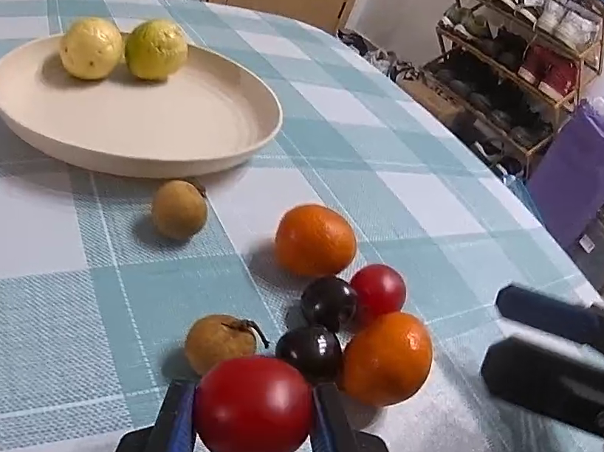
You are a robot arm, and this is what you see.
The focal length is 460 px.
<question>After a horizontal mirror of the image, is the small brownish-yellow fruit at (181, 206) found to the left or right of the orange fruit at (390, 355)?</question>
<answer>Right</answer>
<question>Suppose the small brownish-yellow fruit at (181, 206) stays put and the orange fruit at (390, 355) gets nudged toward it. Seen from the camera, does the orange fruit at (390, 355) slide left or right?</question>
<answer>Left</answer>
